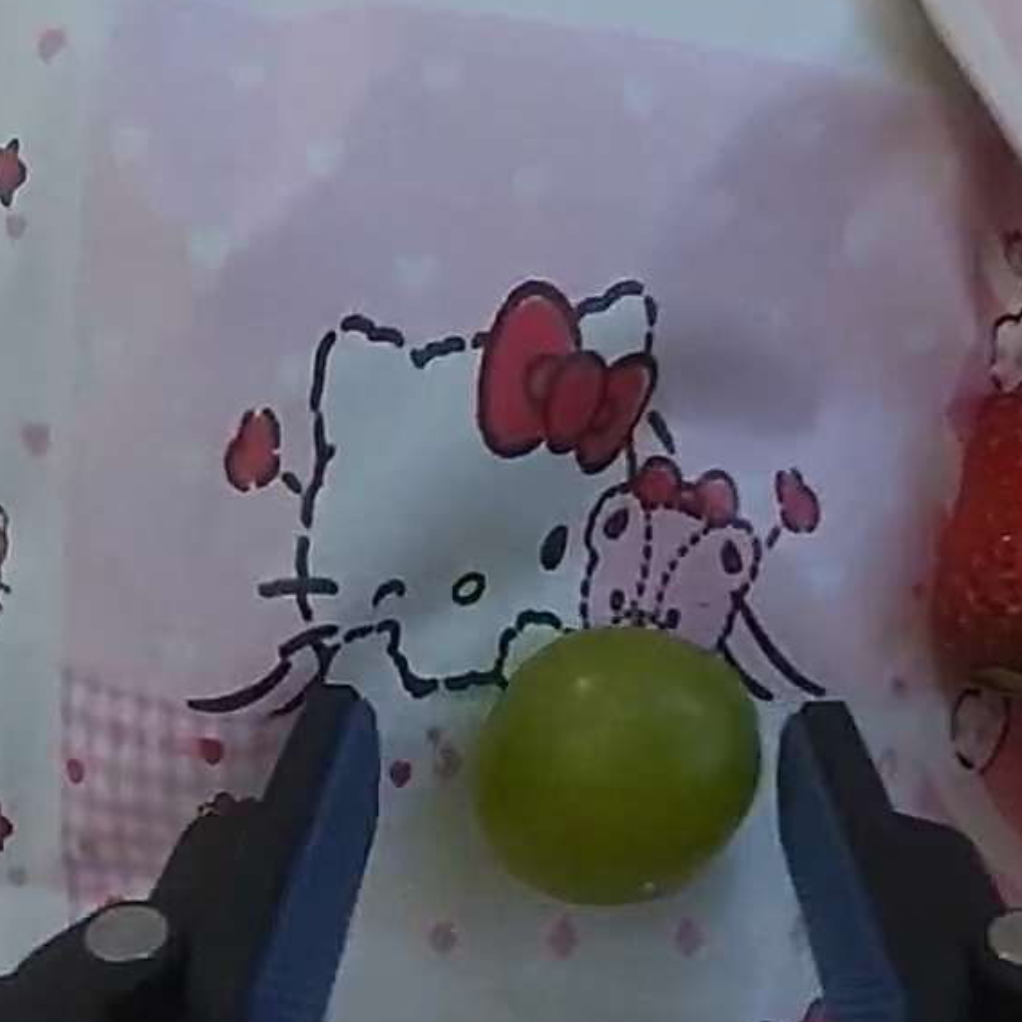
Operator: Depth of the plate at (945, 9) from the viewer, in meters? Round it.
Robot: 0.13 m
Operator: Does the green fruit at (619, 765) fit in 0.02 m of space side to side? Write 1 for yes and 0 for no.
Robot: 0
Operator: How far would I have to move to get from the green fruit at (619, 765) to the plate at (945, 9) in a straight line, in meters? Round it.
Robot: 0.10 m
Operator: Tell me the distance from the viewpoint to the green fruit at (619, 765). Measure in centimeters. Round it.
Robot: 12 cm
